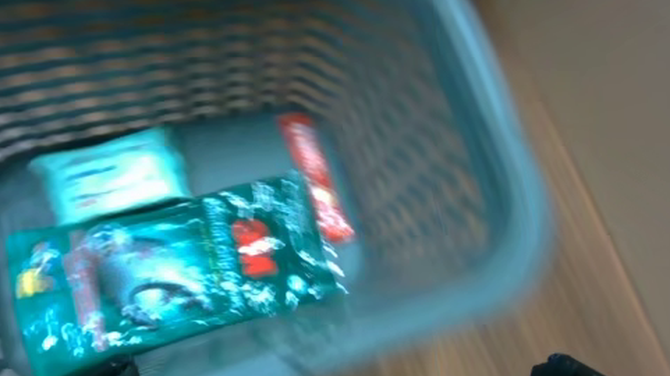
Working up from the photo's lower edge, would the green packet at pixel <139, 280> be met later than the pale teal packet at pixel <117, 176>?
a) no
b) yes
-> a
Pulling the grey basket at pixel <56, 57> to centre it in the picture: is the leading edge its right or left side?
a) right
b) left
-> a
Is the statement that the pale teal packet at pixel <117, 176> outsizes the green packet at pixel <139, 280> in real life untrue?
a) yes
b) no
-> a
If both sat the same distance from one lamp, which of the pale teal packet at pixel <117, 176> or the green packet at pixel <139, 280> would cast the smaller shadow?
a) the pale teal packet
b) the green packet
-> a
